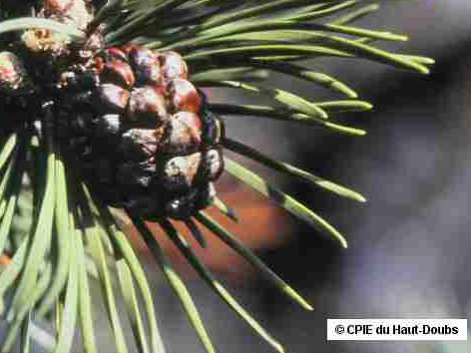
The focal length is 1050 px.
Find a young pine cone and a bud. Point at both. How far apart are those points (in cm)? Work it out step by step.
Young pine cone: at (143, 132), depth ~ 17.0 cm
Bud: at (65, 6), depth ~ 17.6 cm
Gap across the image ~ 2.5 cm
Depth gap = 17.6 - 17.0 = 0.6 cm
Distance = sqrt(gap across the image**2 + depth gap**2) = sqrt(2.5**2 + 0.6**2) = 2.6 cm
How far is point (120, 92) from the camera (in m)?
0.17
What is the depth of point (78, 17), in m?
0.18
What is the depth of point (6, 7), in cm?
18.2
